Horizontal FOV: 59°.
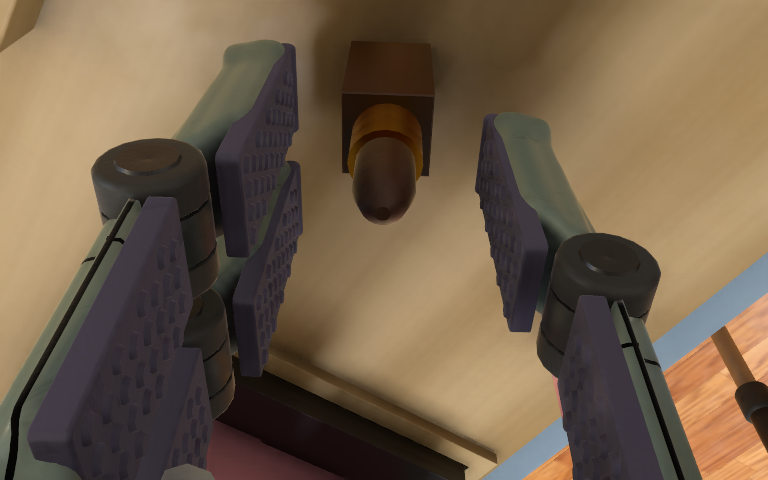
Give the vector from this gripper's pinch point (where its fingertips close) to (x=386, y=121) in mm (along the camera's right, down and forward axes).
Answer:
(0, -15, 8)

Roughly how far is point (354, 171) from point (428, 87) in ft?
0.097

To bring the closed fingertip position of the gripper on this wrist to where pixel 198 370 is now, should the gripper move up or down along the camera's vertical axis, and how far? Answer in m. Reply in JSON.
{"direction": "down", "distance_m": 0.029}

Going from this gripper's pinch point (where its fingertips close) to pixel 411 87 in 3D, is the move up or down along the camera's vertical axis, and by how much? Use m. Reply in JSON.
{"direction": "up", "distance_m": 0.024}

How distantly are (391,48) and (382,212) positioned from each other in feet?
0.201

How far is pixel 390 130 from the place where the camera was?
0.137 metres

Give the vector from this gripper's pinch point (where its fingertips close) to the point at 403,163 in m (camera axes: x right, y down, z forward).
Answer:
(0.003, -0.005, -0.001)

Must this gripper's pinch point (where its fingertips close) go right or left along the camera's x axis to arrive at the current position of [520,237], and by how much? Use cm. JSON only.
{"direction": "right", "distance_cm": 2.0}

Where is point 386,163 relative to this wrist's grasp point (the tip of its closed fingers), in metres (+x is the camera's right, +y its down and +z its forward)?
(0.000, -0.005, -0.003)

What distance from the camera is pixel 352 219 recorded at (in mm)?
206

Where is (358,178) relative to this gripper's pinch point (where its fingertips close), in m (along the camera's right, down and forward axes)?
(-0.006, -0.002, -0.002)

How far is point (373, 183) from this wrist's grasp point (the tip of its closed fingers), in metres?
0.006

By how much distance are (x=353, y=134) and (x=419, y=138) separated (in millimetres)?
14

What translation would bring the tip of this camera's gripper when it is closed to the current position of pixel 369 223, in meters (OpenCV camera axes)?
(-0.005, 0.005, 0.074)

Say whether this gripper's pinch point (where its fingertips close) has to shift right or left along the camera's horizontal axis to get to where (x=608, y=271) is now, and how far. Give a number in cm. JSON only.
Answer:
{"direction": "right", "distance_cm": 3.1}

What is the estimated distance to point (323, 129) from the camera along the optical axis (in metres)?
0.189

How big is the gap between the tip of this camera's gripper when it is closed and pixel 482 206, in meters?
0.021

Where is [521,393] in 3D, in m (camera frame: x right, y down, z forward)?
(0.049, 0.055, 0.247)

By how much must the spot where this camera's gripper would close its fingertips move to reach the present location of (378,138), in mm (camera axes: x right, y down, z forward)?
(-2, -11, 6)

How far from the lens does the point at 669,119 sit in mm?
185
